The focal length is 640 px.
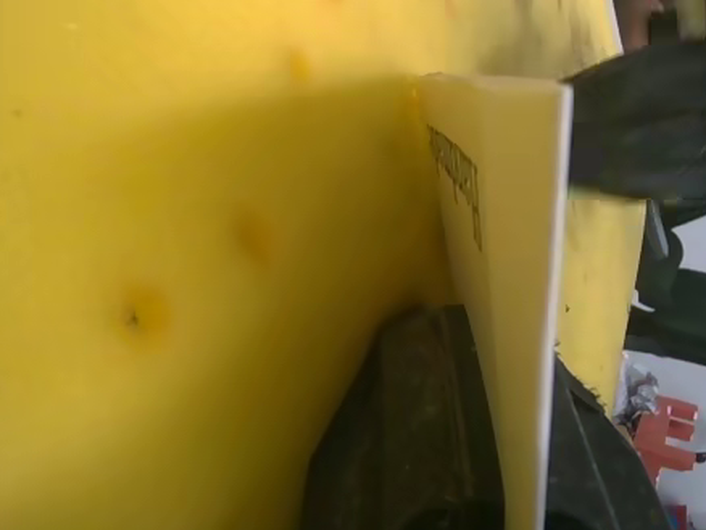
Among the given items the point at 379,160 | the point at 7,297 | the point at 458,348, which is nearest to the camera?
the point at 7,297

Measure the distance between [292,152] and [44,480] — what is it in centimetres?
4.3

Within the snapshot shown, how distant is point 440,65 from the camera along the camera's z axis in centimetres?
11.5

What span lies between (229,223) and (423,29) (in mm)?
62

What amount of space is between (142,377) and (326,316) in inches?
0.96

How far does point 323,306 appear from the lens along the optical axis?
0.250 feet

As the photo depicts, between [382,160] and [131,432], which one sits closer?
[131,432]

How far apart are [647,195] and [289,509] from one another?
3.59 inches

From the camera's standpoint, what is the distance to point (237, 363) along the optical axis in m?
0.066

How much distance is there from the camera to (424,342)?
0.074m

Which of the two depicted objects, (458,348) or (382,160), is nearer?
(458,348)

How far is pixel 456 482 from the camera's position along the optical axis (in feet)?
0.186

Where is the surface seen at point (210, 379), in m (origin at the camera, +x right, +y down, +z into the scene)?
(-0.014, 0.011, 0.064)

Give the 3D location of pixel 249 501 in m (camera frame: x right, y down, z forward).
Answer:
(-0.011, 0.024, 0.065)

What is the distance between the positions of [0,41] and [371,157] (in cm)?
4.9

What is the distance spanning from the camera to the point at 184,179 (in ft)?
0.209

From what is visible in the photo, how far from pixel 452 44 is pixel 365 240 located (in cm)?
5.6

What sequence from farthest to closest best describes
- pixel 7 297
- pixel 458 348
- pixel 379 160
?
pixel 379 160 > pixel 458 348 > pixel 7 297

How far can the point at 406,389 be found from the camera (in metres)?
0.067

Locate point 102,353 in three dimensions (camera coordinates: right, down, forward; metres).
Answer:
(-0.022, 0.008, 0.056)

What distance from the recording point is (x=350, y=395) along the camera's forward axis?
7.4 centimetres

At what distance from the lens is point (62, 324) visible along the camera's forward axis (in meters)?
0.054
